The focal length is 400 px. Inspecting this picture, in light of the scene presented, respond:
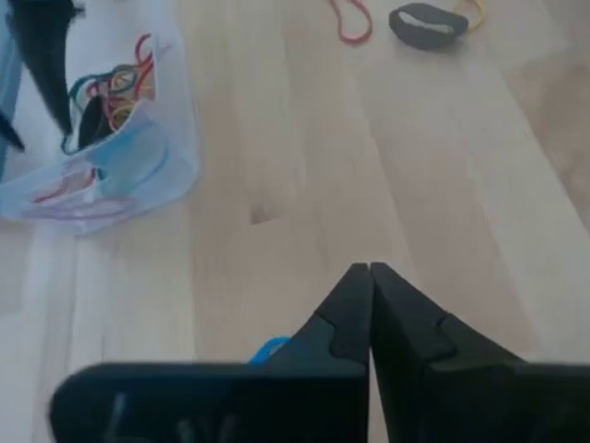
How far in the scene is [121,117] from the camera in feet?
1.104

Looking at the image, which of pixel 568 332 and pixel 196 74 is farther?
pixel 196 74

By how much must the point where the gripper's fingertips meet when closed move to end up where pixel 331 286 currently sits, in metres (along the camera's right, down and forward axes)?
(0.002, 0.020, 0.128)

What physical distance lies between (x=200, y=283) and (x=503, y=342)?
0.599 ft

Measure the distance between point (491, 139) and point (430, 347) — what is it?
21.5cm

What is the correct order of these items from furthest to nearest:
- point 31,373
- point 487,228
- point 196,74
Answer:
point 196,74 → point 31,373 → point 487,228

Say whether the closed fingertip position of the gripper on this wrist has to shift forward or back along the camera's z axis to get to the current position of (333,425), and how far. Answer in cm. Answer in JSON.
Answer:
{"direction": "back", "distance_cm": 7.3}

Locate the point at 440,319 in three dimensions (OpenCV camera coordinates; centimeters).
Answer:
(2.6, 1.8, 7.1)

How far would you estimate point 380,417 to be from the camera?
7.89 inches

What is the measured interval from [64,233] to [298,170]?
0.624 feet

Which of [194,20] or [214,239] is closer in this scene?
[214,239]

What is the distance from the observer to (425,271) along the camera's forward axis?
0.221m

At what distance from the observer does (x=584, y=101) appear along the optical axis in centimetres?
22.7

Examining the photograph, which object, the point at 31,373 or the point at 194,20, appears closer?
the point at 31,373

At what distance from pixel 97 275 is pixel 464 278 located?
0.249m

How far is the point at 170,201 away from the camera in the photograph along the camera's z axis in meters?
0.302

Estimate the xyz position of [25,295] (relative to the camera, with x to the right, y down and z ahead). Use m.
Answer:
(-0.200, 0.055, 0.314)

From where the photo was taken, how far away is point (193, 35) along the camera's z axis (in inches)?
14.62

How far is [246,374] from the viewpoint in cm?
3.4

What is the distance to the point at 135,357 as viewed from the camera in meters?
0.262

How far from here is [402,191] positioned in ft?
0.801

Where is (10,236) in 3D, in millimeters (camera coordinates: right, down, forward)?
(-231, 12, 344)

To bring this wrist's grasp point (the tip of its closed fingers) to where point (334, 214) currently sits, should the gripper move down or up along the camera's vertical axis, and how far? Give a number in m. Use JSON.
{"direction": "up", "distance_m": 0.023}

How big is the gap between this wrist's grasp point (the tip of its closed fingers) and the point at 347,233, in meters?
0.139

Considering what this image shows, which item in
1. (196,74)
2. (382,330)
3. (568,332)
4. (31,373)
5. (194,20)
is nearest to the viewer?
(382,330)

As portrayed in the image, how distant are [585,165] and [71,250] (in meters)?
0.352

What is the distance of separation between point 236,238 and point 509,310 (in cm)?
17.0
